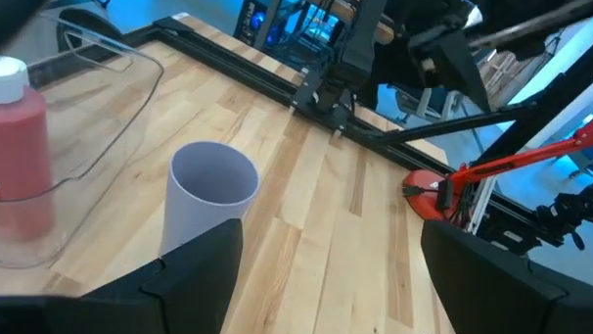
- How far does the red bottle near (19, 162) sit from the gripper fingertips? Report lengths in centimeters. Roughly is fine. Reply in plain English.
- The gap is 26 centimetres.
